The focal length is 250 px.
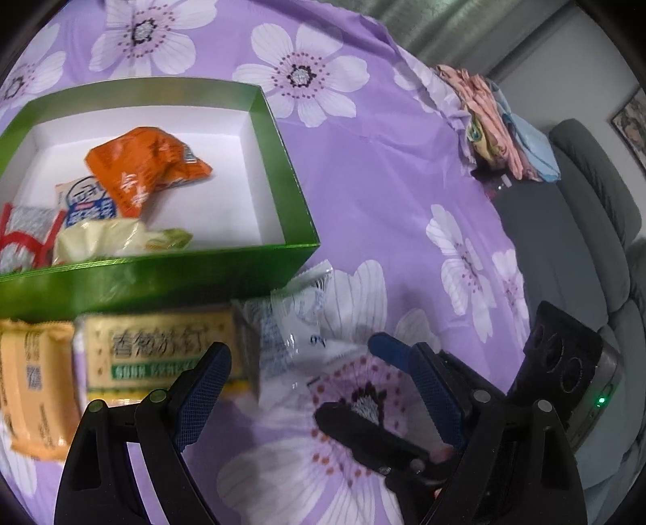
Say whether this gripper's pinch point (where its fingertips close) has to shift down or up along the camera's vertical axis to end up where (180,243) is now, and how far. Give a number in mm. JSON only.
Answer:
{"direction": "up", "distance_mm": 51}

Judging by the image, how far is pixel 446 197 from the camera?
0.485m

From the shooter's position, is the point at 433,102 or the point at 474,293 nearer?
the point at 474,293

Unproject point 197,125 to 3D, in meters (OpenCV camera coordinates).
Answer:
(-0.131, -0.159, 0.205)

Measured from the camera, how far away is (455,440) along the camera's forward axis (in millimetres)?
59

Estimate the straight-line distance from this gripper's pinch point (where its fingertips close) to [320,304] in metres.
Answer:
0.024

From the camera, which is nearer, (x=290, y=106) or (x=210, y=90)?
(x=210, y=90)

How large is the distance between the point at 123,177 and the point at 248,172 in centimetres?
12.3

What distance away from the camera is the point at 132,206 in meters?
0.127

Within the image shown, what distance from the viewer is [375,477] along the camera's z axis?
0.471 feet

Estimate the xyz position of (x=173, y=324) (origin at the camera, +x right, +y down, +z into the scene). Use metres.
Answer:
(-0.085, 0.028, 0.124)

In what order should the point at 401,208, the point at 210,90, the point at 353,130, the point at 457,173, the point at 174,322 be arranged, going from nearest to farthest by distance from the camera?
the point at 174,322 < the point at 210,90 < the point at 401,208 < the point at 353,130 < the point at 457,173

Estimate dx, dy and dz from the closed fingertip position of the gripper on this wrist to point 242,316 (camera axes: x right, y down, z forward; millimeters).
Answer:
(-49, -9, 19)

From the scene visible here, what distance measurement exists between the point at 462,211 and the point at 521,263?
0.790 feet

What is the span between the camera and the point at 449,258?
0.338m

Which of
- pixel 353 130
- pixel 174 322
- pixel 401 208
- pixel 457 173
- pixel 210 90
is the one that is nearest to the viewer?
pixel 174 322

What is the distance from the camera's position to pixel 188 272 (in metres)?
0.107

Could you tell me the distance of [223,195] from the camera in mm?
201

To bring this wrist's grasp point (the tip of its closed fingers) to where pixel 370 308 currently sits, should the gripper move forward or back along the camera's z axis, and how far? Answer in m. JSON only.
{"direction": "forward", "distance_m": 0.089}

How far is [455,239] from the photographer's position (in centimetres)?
40.4

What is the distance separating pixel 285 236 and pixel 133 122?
0.209m

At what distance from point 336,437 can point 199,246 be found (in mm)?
156

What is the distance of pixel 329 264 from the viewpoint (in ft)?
0.558

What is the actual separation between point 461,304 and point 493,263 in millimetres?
325

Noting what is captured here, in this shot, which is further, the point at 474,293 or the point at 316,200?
the point at 474,293

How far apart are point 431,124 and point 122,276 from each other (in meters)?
0.550

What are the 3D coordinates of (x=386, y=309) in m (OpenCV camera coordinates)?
(0.062, 0.032, 0.229)
